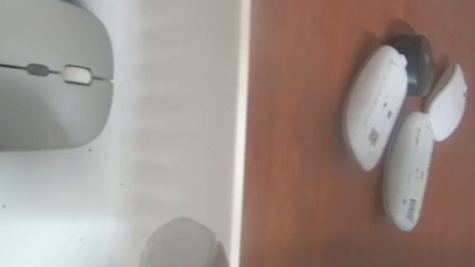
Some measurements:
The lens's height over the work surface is 179 mm.
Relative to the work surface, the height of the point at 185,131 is 38 mm.
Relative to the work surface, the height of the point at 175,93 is 31 mm.
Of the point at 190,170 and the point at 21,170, the point at 190,170 is higher.
